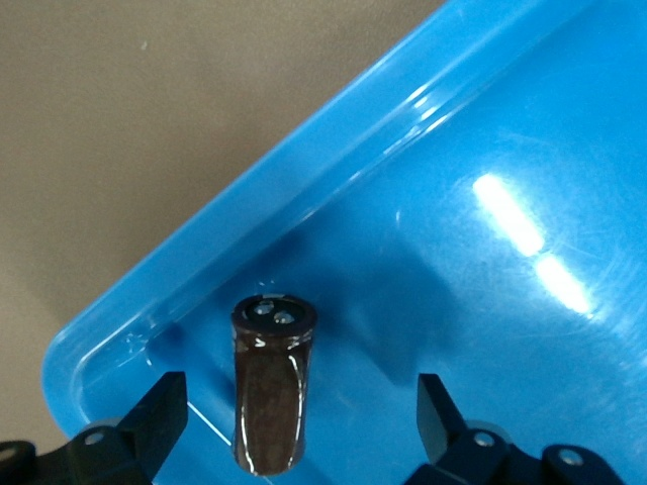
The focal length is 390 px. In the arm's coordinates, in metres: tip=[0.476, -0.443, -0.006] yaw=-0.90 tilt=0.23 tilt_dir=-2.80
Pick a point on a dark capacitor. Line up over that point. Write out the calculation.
Dark capacitor: at (271, 383)
Going straight down, the gripper lands at: (302, 394)
Gap right in the image: about -0.006 m
Gap up in the image: about 0.026 m
Image right, in the arm's axes = (cos(yaw), sin(yaw)) = (cos(-0.90), sin(-0.90)) = (0.622, -0.783)
Image up, in the arm's axes = (-sin(yaw), cos(yaw)) = (0.783, 0.622)
Move = gap right * image right + gap up * image up = -0.006 * (0.622, -0.783) + 0.026 * (0.783, 0.622) = (0.017, 0.021) m
Target = tip + move = (0.476, -0.443) + (0.017, 0.021) = (0.493, -0.422) m
Distance to move = sqrt(0.017^2 + 0.021^2) = 0.027 m
Lined up to begin with (within 0.02 m)? 0.027 >= 0.02, so no
